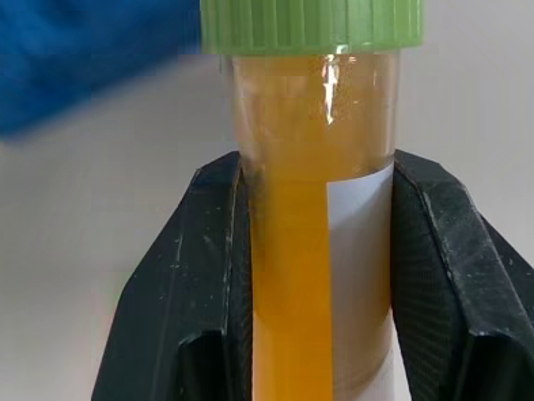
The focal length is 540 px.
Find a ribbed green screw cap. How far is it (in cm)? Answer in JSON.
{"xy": [306, 7], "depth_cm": 7.1}
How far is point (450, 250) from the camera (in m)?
0.066
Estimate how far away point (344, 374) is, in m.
0.087
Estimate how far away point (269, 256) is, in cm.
8.4
